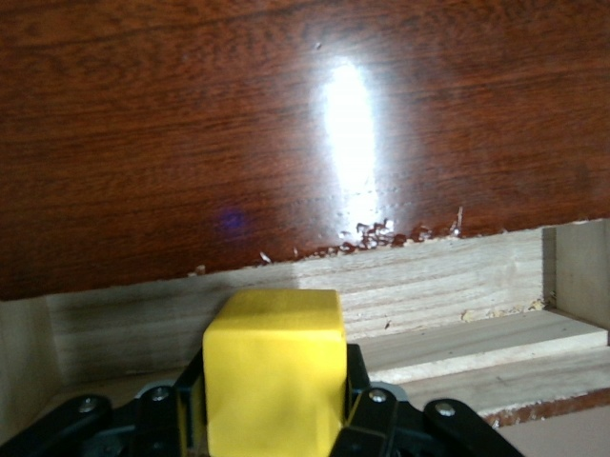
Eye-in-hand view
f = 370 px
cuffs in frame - No.
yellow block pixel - (274, 372)
